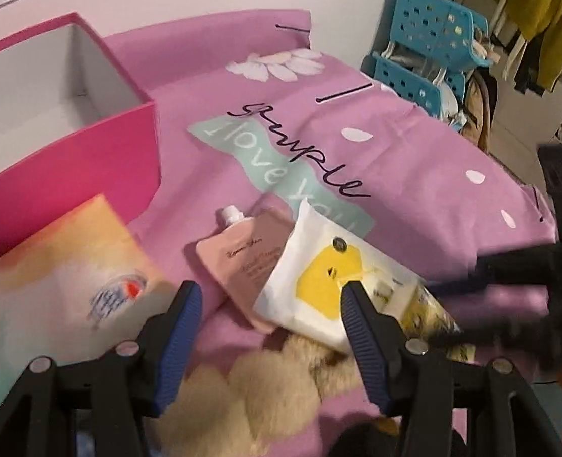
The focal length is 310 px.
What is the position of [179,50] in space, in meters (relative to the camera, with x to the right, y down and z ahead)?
(-0.123, -0.216, 0.319)

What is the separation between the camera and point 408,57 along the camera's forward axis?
67.1cm

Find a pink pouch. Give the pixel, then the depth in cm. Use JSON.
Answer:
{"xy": [247, 262], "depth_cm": 18.9}

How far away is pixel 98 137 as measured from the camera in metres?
0.128

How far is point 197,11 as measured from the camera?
318 millimetres

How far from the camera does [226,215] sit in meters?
0.210

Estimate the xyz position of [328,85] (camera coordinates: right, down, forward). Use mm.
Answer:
(61, -178, 357)

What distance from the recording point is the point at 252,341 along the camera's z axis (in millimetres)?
175

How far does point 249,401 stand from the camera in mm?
125

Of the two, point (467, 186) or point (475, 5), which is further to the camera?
point (475, 5)

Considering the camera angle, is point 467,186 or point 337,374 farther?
point 467,186

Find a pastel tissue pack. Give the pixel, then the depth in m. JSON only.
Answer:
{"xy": [51, 302], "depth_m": 0.107}

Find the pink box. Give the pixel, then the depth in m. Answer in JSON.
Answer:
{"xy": [45, 181], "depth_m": 0.118}

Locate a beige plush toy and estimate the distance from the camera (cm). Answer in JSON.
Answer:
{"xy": [252, 402], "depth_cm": 12.5}

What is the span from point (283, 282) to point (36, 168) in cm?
13.7

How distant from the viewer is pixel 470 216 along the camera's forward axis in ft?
0.919

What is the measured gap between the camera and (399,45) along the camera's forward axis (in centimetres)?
66.8

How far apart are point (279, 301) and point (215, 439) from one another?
3.02 inches

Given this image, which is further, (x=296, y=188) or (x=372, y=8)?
(x=372, y=8)

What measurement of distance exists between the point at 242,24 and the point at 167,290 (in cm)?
39.0

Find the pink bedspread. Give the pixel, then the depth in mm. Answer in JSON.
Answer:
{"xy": [408, 175], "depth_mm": 294}

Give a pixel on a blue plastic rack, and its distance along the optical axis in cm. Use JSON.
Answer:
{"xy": [428, 45], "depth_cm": 60.0}

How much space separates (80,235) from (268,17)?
0.416 metres
